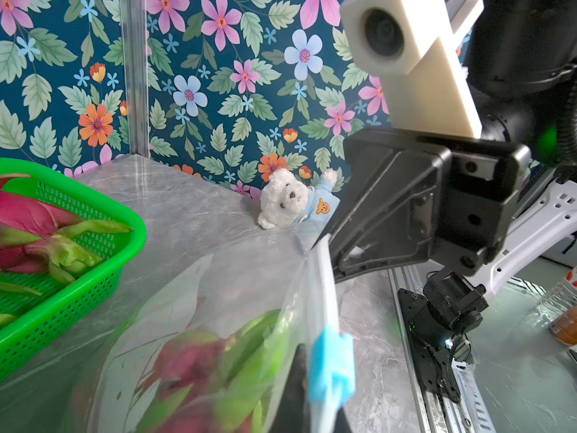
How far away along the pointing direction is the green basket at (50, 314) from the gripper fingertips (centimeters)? 10.0 centimeters.
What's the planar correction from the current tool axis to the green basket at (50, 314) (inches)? Left: 9.7 inches; down: 3.5 inches.
